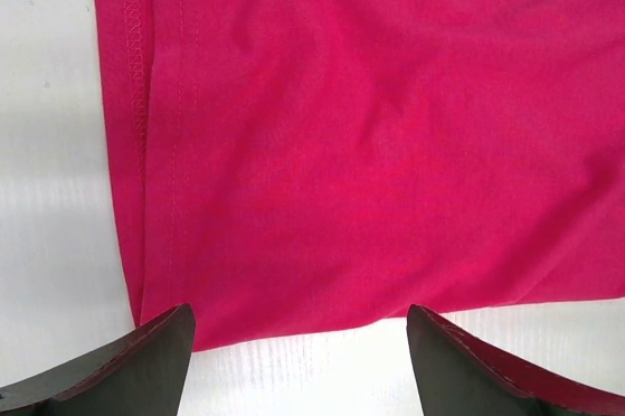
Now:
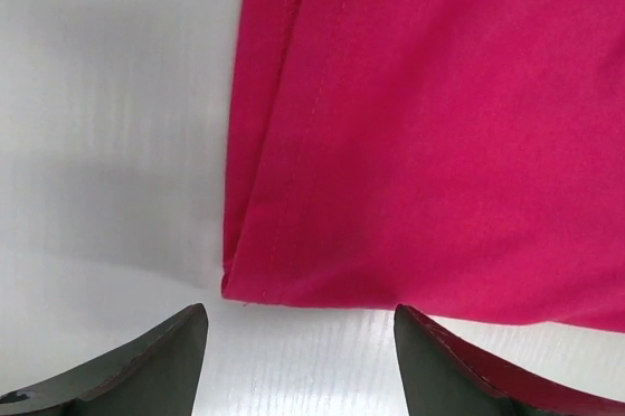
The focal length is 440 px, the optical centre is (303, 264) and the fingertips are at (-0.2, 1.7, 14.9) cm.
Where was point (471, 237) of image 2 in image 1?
[307, 273]
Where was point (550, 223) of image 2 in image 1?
[360, 249]
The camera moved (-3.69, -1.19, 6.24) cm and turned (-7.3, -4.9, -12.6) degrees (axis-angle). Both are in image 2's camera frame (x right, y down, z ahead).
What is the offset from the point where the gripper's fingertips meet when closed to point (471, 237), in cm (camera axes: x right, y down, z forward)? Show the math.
Match in image 1: (307, 273)
Lens distortion: small
With the camera's turn undone = (307, 273) rotated by (7.3, 4.9, 12.6) degrees = (349, 222)
Parallax in x = 349 - 471 = -122 px
Pixels from centre = 349 - 303 = 46 px
Depth = (focal length * move right - pixels from centre * move ahead) / parallax = (440 * (-3.69) - 46 * 6.24) / (-122) = (-1623.6 - 287.04) / (-122) = -1910.64 / (-122) = 15.7 cm
Right of the camera = (x - centre x) * depth / focal length = (471 - 303) * 15.7 / 440 = 6.0 cm
Down from the camera = (y - centre y) * depth / focal length = (237 - 264) * 15.7 / 440 = -1.0 cm
Offset = (right, down, depth) - fingertips = (6.0, -1.0, 15.7) - (-0.2, 1.7, 14.9) = (6.2, -2.7, 0.8) cm
Between the fingers? no
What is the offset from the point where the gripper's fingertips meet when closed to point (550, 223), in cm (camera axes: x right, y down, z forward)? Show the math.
Match in image 1: (360, 249)
Lens distortion: small
With the camera's turn undone = (360, 249) rotated by (7.3, 4.9, 12.6) degrees = (408, 210)
Parallax in x = 408 - 550 = -142 px
Pixels from centre = 408 - 303 = 105 px
Depth = (focal length * move right - pixels from centre * move ahead) / parallax = (440 * (-3.69) - 105 * 6.24) / (-142) = (-1623.6 - 655.2) / (-142) = -2278.8 / (-142) = 16.0 cm
Right of the camera = (x - centre x) * depth / focal length = (550 - 303) * 16.0 / 440 = 9.0 cm
Down from the camera = (y - centre y) * depth / focal length = (223 - 264) * 16.0 / 440 = -1.5 cm
Offset = (right, down, depth) - fingertips = (9.0, -1.5, 16.0) - (-0.2, 1.7, 14.9) = (9.2, -3.2, 1.1) cm
Between the fingers? no
